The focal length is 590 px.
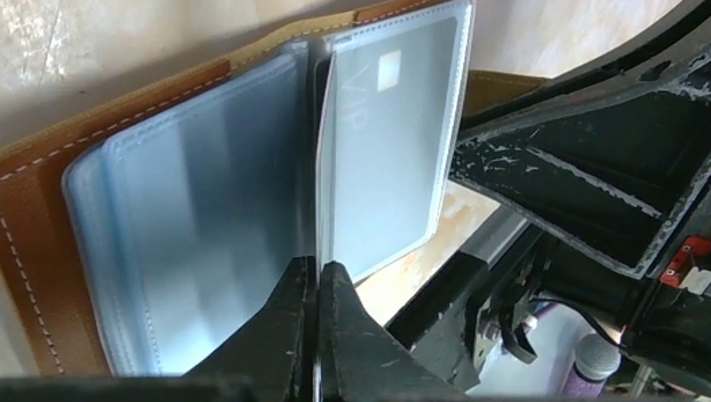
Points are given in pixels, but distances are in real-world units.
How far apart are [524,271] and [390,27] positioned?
26.4 cm

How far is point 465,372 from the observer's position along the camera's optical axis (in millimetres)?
380

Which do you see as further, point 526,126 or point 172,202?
point 526,126

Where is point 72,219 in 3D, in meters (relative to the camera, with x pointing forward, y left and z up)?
(0.107, 0.053, -0.004)

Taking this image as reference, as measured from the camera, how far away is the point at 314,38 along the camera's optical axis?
144mm

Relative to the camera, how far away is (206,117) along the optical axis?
122mm

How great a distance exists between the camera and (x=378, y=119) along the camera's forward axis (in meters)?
0.171

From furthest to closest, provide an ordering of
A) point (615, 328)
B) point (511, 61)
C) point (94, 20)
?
point (615, 328)
point (511, 61)
point (94, 20)

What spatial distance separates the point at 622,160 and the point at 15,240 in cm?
17.4

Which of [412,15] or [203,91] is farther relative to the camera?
[412,15]

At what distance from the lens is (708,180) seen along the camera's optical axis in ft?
0.572

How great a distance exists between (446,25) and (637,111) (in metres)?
0.065

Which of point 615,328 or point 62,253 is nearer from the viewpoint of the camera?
point 62,253

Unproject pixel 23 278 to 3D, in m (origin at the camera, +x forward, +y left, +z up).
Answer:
(0.105, 0.062, -0.014)

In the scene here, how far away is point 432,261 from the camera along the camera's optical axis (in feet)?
0.934

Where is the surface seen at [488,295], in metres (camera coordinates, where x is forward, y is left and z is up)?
(0.347, -0.077, -0.055)

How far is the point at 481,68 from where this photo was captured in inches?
9.50

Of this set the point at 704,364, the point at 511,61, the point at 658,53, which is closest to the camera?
the point at 658,53

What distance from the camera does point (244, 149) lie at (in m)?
0.135

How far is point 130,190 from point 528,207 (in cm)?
14.5

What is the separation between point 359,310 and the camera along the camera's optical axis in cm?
10.6

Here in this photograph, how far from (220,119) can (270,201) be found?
0.030 m

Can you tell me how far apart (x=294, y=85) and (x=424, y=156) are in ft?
0.215
